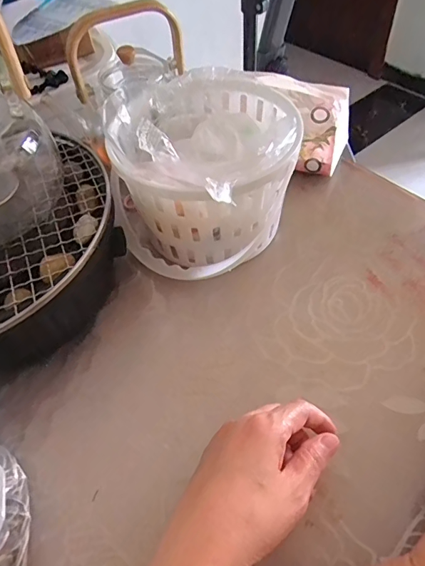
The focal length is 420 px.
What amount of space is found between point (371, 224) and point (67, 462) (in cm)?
37.8

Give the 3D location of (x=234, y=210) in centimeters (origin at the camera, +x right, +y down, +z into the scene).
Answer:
(1.9, -6.3, 36.8)

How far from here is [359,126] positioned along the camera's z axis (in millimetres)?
1929

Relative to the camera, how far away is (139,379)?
369 millimetres

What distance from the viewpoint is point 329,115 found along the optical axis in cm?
46.8

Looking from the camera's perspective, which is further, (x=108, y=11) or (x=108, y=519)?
(x=108, y=11)

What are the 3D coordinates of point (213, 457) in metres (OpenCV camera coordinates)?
(0.001, 0.105, 0.255)

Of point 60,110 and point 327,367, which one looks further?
point 60,110

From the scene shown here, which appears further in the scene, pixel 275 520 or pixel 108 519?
pixel 108 519

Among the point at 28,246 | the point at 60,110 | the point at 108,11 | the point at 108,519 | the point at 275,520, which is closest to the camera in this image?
the point at 275,520

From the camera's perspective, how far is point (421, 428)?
0.33 meters

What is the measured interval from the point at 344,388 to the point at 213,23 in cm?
88.1

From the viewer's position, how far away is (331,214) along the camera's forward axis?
483 millimetres

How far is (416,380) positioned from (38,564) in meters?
0.32

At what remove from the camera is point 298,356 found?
0.37m

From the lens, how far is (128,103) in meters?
0.42

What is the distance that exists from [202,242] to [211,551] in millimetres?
256

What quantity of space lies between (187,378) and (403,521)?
0.620 ft

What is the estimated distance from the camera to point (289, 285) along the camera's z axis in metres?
0.42

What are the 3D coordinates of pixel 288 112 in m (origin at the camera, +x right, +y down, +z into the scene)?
(0.074, -0.166, 0.412)

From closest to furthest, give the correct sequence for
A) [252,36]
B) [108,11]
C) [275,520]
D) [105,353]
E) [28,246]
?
1. [275,520]
2. [28,246]
3. [105,353]
4. [108,11]
5. [252,36]

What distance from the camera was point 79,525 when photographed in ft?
0.98

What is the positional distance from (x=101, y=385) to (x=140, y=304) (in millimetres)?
87
